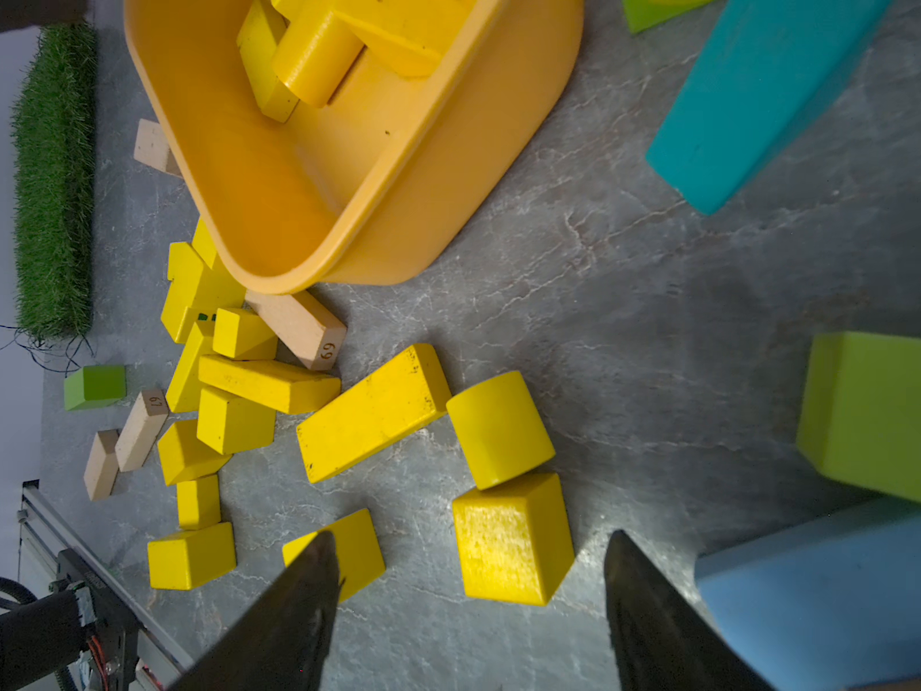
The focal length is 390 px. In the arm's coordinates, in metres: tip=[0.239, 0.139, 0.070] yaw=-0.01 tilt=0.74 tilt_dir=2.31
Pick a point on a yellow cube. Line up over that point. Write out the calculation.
Yellow cube: pixel (513, 539)
Where the gripper would land: (518, 516)
Error right in the image ≈ -0.002 m
Error up in the image ≈ -0.007 m
Image right, in the arm's axes = (cos(yaw), sin(yaw)) = (cos(-0.01), sin(-0.01)) = (1.000, -0.010)
Image up, in the arm's axes = (-sin(yaw), cos(yaw)) = (0.010, 1.000)
Move = error right * image right + error up * image up = -0.002 * (1.000, -0.010) + (-0.007) * (0.010, 1.000) = (-0.002, -0.007) m
Goal = tip + move = (0.239, 0.139) + (-0.002, -0.007) = (0.237, 0.132) m
Length of the move = sqrt((-0.002)^2 + (-0.007)^2) = 0.007 m
Lined up already (within 0.02 m)? 0.007 < 0.02, so yes
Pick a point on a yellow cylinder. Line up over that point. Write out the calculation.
Yellow cylinder: pixel (499, 428)
Where the gripper would land: (518, 516)
Error right in the image ≈ -0.008 m
Error up in the image ≈ 0.024 m
Image right, in the arm's axes = (cos(yaw), sin(yaw)) = (cos(-0.01), sin(-0.01)) = (1.000, -0.010)
Image up, in the arm's axes = (-sin(yaw), cos(yaw)) = (0.010, 1.000)
Move = error right * image right + error up * image up = -0.008 * (1.000, -0.010) + 0.024 * (0.010, 1.000) = (-0.008, 0.024) m
Goal = tip + move = (0.239, 0.139) + (-0.008, 0.024) = (0.231, 0.163) m
Length of the move = sqrt((-0.008)^2 + 0.024^2) = 0.025 m
Lined up already (within 0.02 m)? 0.025 >= 0.02, so no
